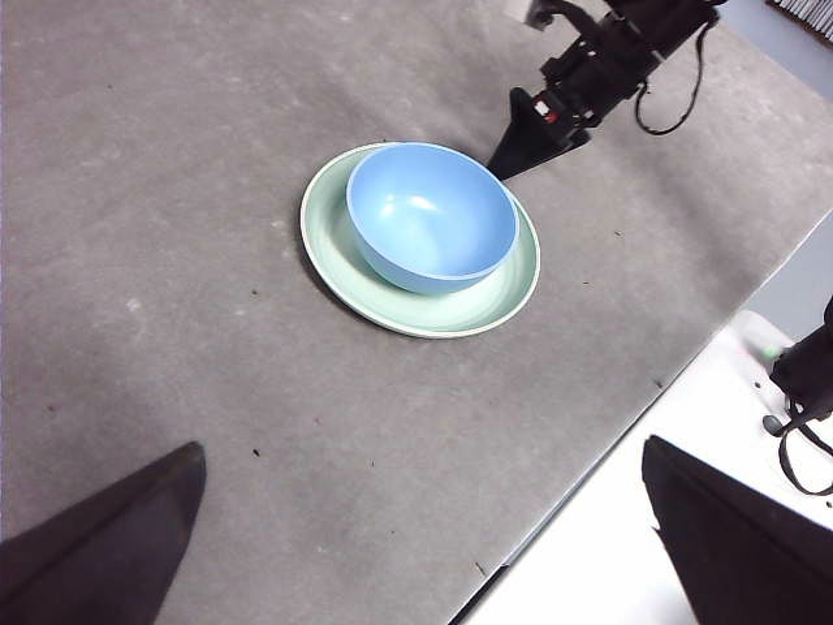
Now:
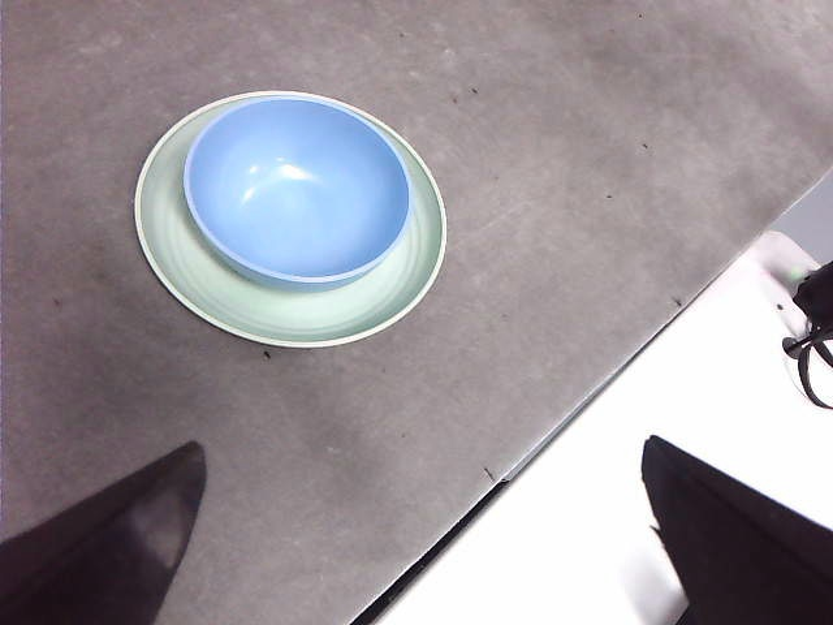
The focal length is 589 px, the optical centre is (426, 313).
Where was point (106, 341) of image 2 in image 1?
[95, 445]
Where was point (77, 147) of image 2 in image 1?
[74, 254]
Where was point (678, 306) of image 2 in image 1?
[659, 388]
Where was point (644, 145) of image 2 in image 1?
[617, 232]
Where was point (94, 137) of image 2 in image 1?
[91, 243]
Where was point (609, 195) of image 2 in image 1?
[586, 282]
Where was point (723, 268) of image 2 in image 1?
[700, 349]
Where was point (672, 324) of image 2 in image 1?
[653, 407]
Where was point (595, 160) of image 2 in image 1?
[571, 249]
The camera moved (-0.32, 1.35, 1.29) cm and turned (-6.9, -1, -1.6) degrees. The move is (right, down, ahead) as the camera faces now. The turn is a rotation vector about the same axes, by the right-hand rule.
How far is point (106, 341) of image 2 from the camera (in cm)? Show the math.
In image 1: (95, 445)
Lens distortion: small
Corrected for the turn = (95, 445) rotated by (6.9, 1, 1.6) degrees = (112, 362)
Disparity in y = 362 - 341 = 21 px
Pixels from centre = 362 - 313 = 49 px
Depth = (focal length * move down - pixels from centre * move ahead) / disparity = (589 * 1.35 - 49 * 1.29) / 21 = (795.15 - 63.21) / 21 = 731.94 / 21 = 34.9 cm
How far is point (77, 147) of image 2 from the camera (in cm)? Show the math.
In image 1: (74, 254)
Lens distortion: small
Corrected for the turn = (74, 254) rotated by (6.9, 1, 1.6) degrees = (84, 172)
Disparity in y = 172 - 147 = 25 px
Pixels from centre = 172 - 313 = -141 px
Depth = (focal length * move down - pixels from centre * move ahead) / disparity = (589 * 1.35 - (-141) * 1.29) / 25 = (795.15 - (-181.89)) / 25 = 977.04 / 25 = 39.1 cm
